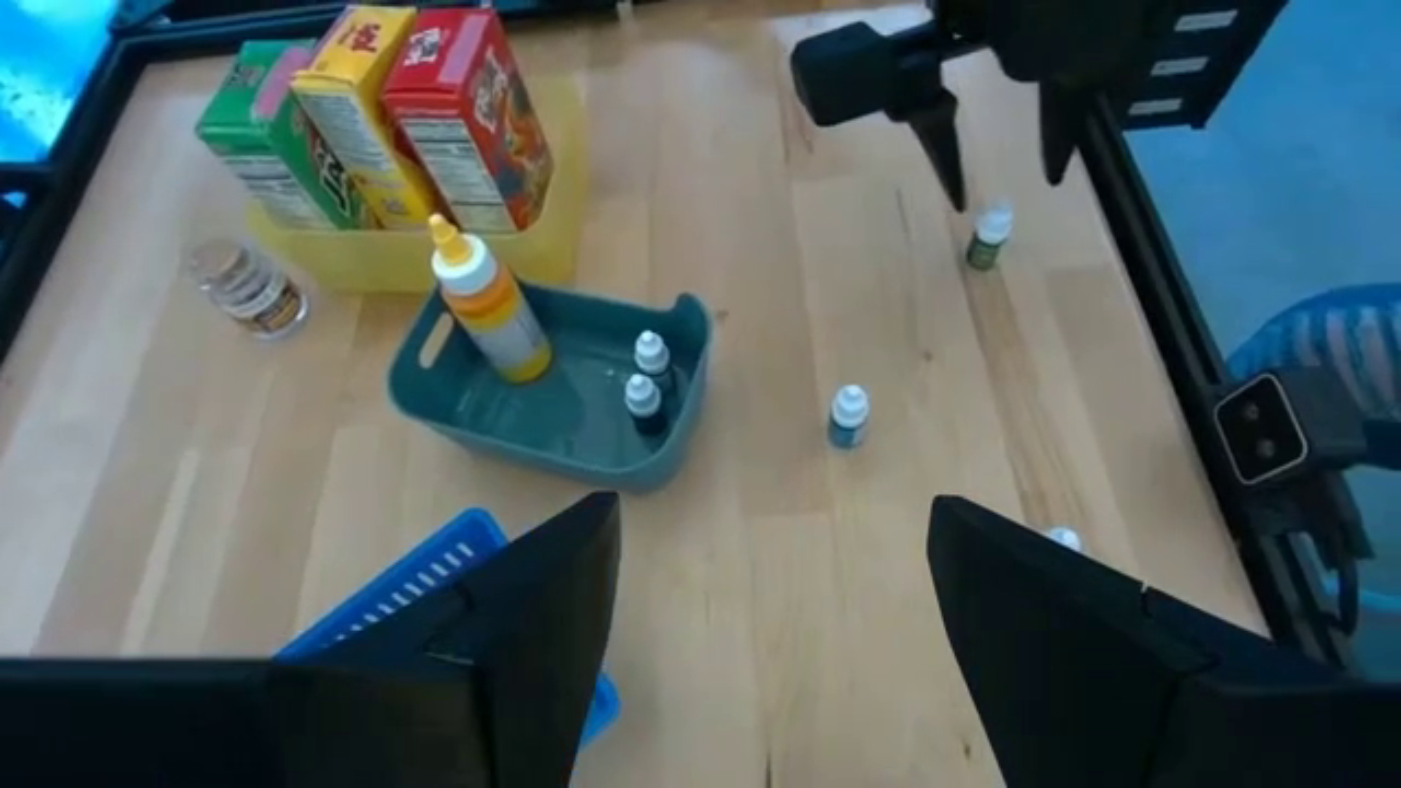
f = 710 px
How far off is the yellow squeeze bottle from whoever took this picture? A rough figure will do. About 0.35m.
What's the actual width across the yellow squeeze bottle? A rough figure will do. About 0.04m.
